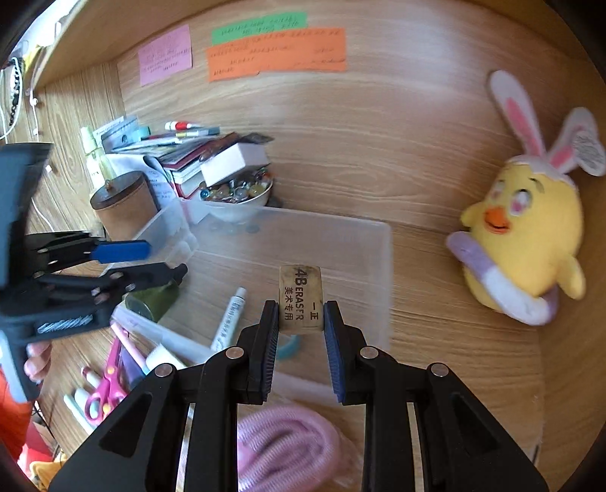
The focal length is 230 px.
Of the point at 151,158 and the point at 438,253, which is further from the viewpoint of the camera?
the point at 438,253

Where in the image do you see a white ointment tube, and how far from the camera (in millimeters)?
(229, 318), 210 millimeters

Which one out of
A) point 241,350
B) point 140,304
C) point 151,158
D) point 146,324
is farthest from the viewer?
point 151,158

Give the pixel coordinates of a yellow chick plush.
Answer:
[530, 235]

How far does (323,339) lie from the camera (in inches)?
8.21

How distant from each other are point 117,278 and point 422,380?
0.556 ft

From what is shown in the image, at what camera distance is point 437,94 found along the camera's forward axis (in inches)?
7.64

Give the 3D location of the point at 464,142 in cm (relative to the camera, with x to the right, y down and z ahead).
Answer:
(21.0, -13.8, 21.7)

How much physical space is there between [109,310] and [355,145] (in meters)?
0.314

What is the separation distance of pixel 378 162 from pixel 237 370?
29.8 cm

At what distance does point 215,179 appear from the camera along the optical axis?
0.298 meters

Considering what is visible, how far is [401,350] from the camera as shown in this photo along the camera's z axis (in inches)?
7.60

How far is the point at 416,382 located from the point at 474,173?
30.0cm

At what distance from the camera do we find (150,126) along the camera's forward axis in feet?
1.173

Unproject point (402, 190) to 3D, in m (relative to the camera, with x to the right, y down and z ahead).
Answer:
(0.145, -0.086, 0.299)

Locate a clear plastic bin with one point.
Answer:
(383, 242)

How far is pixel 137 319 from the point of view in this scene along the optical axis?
14.2cm

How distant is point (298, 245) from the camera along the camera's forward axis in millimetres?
264

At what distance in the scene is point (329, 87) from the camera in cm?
24.0

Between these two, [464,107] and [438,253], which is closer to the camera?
[464,107]
